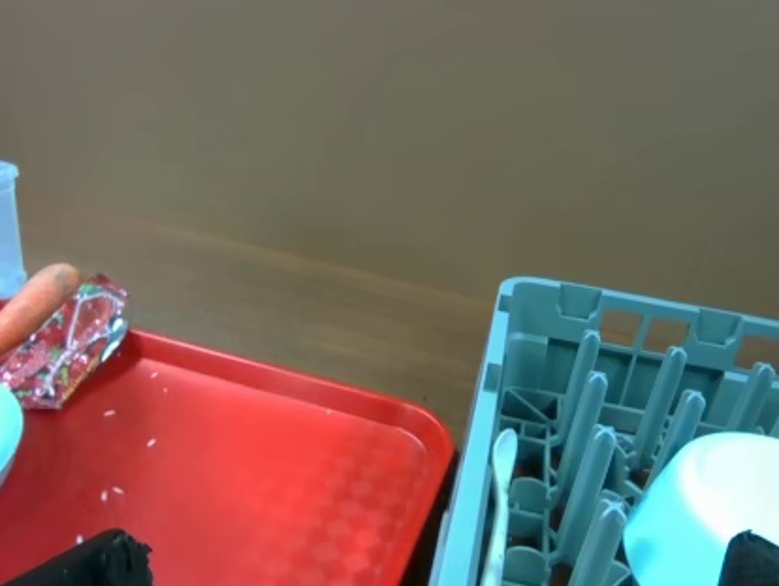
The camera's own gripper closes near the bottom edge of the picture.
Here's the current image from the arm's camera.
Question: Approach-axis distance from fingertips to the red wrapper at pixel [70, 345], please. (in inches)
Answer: 12.4 inches.

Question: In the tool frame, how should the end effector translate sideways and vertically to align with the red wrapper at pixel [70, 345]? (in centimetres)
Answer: Left 25.8 centimetres; down 11.3 centimetres.

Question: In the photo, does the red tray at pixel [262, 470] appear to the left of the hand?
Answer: Yep.

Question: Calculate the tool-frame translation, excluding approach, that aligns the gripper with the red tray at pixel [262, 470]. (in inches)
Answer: Left 4.0 inches; down 6.0 inches.

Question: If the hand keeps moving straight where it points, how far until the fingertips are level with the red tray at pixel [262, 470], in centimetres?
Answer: 22.7 centimetres.

